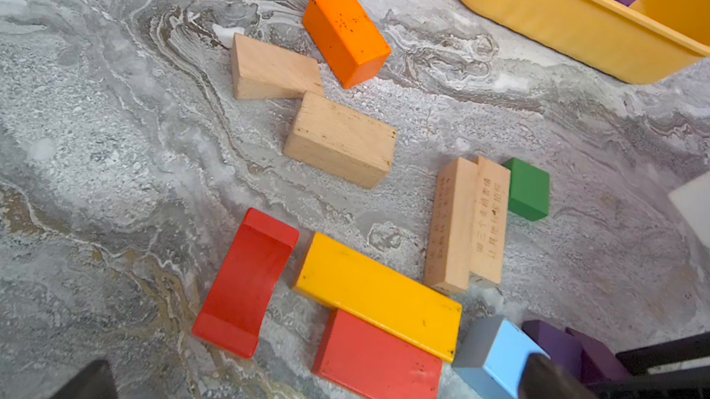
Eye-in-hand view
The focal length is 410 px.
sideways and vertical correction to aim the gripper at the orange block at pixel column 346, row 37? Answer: Go 1.7 centimetres to the right and 2.4 centimetres up.
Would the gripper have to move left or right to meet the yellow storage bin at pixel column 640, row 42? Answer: Easy: right.
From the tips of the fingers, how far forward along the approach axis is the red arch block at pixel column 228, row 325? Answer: That'd be 6.4 centimetres.
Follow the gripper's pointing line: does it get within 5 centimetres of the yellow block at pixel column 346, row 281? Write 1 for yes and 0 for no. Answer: 0
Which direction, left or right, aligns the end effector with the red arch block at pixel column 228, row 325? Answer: That's left.
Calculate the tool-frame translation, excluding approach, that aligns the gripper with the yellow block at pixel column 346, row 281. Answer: In the gripper frame, pointing the fingers straight at the yellow block at pixel column 346, row 281 calls for a shift of 1.4 centimetres to the right and 7.0 centimetres down.
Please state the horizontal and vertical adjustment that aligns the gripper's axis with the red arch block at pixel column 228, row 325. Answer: The in-plane displacement from the gripper axis to the red arch block at pixel column 228, row 325 amounts to 4.0 centimetres to the left and 6.0 centimetres down.
